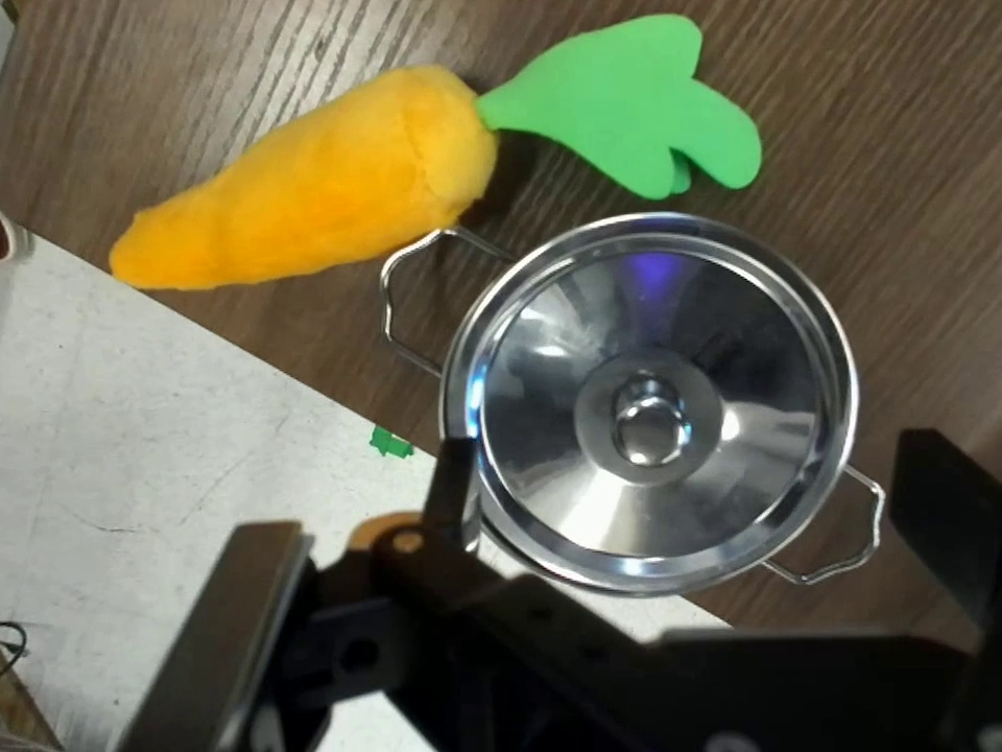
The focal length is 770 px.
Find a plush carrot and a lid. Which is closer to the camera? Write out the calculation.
Plush carrot: at (309, 189), depth ~ 17.3 cm
Lid: at (550, 419), depth ~ 19.3 cm
Compare the depths: 17.3 < 19.3
Closer to the camera: plush carrot
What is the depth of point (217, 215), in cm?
18.0
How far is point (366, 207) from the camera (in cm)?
17.4
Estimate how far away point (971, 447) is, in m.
0.22
